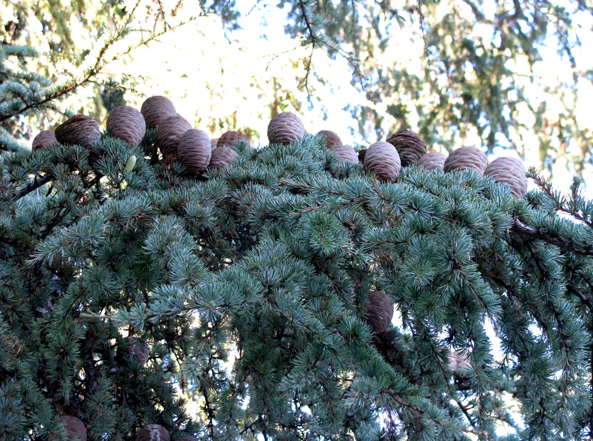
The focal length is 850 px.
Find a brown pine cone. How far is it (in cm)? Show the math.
Position in the image: (79, 131)
Endpoints: (55, 132), (100, 131)
Span in the image = √((100 - 55)² + (132 - 131)²) = 45 px
Real span ≈ 7.3 cm
Depth = focal length × real span / span in the image = 850 × 7.3 / 45 = 137.9 cm
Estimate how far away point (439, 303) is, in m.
1.10
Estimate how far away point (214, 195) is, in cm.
126.4
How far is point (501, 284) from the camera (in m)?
1.22
